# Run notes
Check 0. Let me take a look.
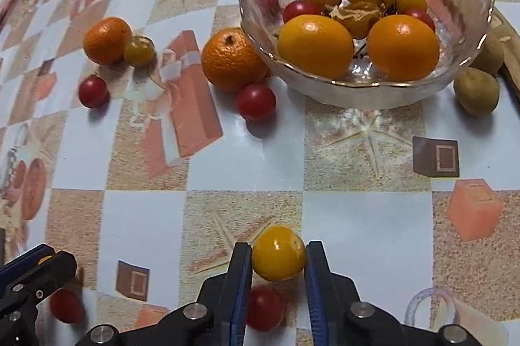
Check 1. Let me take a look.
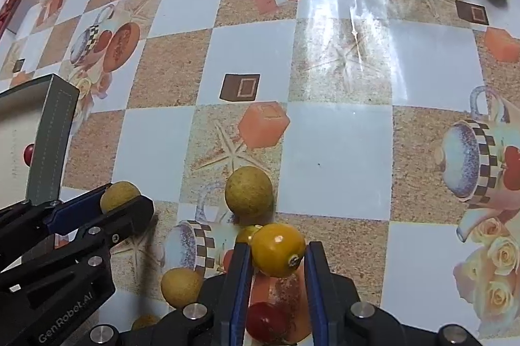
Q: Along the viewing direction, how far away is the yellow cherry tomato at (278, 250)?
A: 11.2 cm
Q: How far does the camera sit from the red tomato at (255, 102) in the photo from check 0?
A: 14.9 cm
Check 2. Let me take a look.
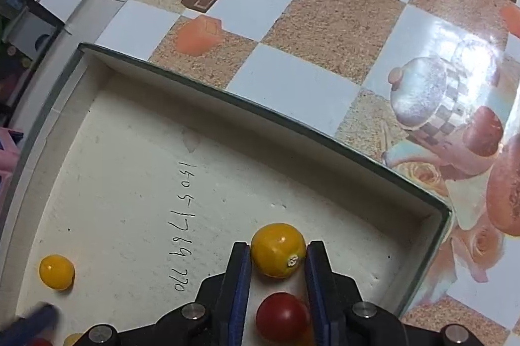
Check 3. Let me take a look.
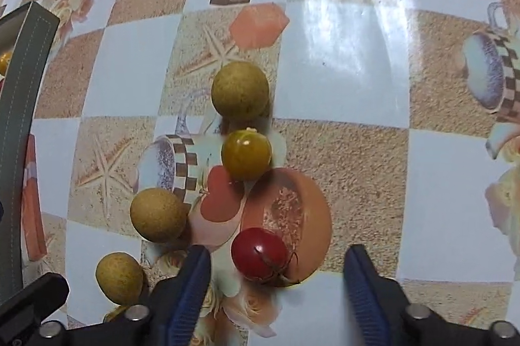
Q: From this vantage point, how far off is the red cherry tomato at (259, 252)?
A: 11.8 cm
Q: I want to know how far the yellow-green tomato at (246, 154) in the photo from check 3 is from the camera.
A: 12.4 cm
